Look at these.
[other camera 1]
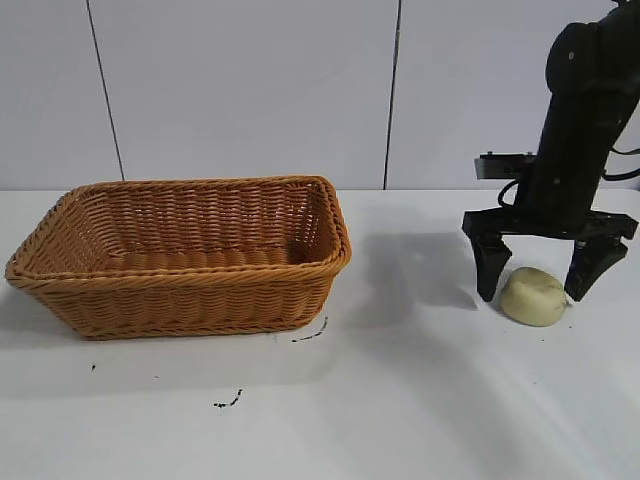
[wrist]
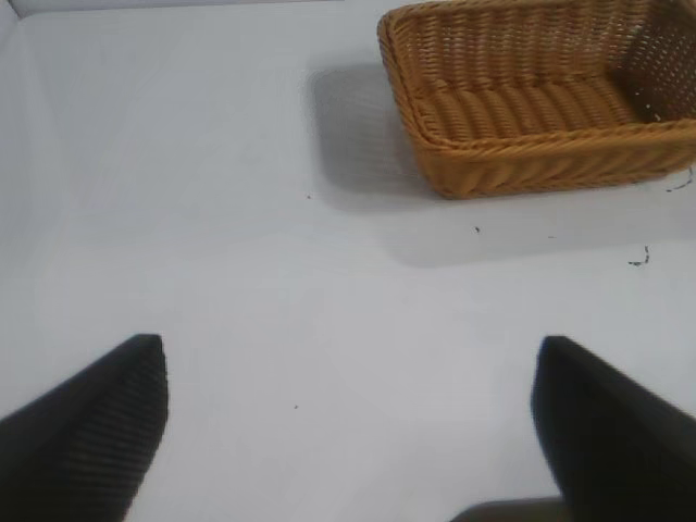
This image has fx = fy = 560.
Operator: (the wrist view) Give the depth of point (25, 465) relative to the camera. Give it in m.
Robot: ~0.07 meters
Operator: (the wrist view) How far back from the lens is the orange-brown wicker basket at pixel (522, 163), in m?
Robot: ~0.38 meters
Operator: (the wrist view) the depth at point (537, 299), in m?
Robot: ~0.38 meters
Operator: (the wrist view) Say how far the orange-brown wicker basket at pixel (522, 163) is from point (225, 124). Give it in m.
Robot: ~0.26 meters
